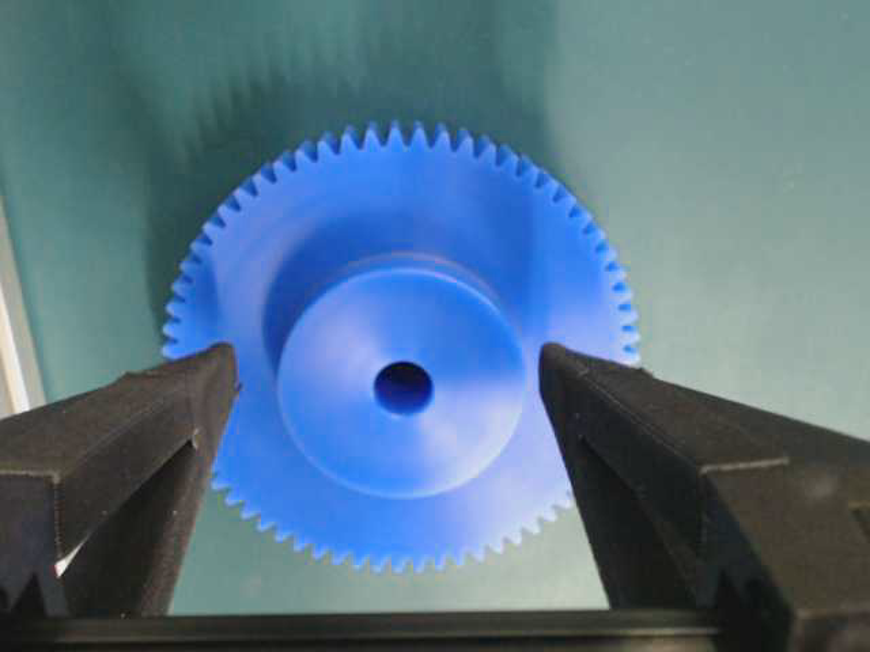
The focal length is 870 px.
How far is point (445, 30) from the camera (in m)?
0.179
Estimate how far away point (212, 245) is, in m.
0.179
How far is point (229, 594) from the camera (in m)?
0.224
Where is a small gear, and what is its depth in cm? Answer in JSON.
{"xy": [401, 367], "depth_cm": 18.8}
